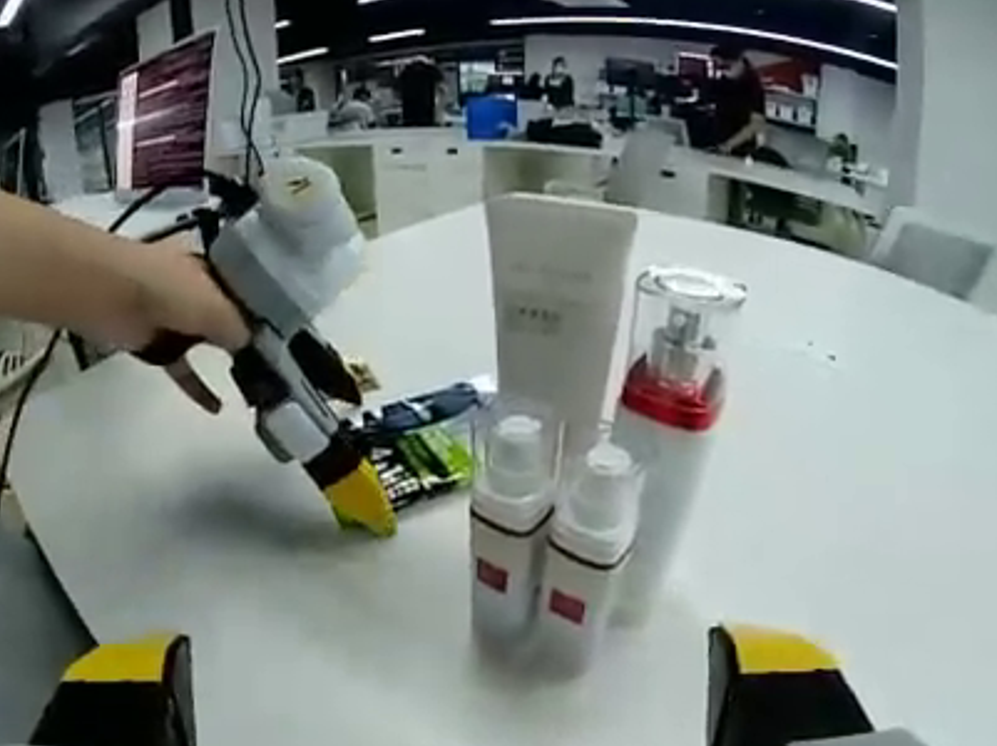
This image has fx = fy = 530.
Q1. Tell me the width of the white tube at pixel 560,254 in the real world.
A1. 5.0 centimeters

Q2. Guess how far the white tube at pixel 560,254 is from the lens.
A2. 18.9 centimeters

